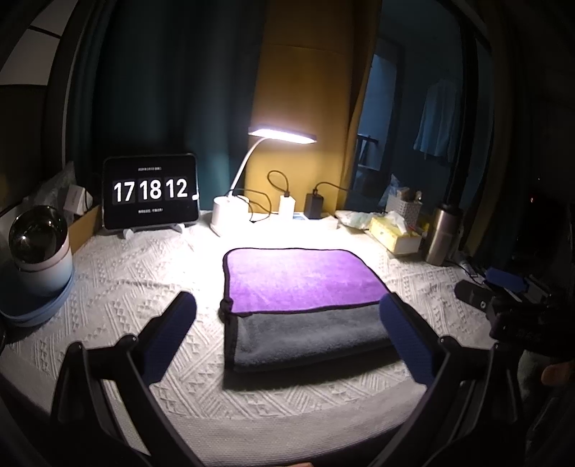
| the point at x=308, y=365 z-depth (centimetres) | 24 |
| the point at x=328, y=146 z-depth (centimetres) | 57 |
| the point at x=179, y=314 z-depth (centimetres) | 9 |
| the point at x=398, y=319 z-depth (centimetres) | 9 |
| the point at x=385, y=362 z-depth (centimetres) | 24 |
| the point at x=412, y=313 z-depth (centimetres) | 8 |
